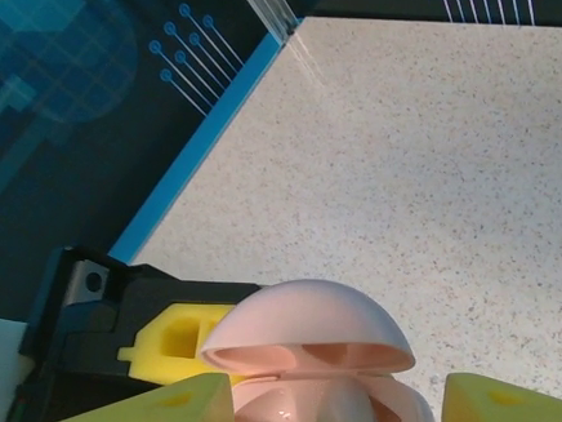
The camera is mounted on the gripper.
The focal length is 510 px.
Laterally, the case at pixel x=321, y=394 lies away from the gripper tips by 0.3 centimeters to the left.
The forward offset of the case at pixel x=321, y=394 from the gripper's fingertips along the gripper's pointing direction is 1.1 centimeters.
